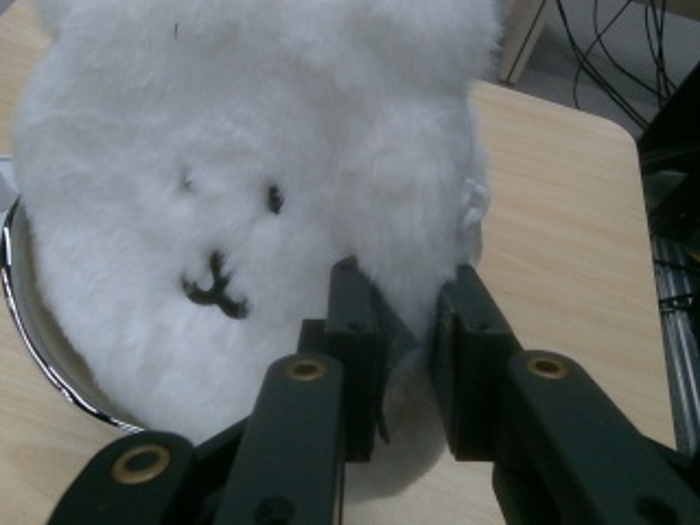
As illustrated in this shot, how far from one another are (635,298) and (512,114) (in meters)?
0.16

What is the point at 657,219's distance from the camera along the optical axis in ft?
3.79

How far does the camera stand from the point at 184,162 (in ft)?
0.32

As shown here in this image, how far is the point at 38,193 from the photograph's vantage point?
0.381 feet

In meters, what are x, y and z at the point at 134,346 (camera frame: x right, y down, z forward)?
(-0.047, 0.018, 0.104)

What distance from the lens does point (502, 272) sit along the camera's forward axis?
0.27 meters

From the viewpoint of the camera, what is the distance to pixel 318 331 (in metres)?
0.08

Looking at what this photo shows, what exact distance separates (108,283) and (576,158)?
1.051ft

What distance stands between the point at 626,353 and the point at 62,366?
0.25 metres

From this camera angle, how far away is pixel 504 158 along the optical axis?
1.059 feet

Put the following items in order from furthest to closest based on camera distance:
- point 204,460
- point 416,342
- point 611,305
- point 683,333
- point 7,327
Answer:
point 683,333, point 611,305, point 7,327, point 416,342, point 204,460

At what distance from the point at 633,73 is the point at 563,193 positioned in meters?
1.67

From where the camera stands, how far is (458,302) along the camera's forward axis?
3.20 inches

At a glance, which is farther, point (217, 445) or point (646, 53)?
point (646, 53)

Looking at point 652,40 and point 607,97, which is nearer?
point 607,97

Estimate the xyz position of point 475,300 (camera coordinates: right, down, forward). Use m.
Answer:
(0.022, 0.007, 0.082)

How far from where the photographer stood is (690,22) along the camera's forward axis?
1820 millimetres

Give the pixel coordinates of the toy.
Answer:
(252, 187)
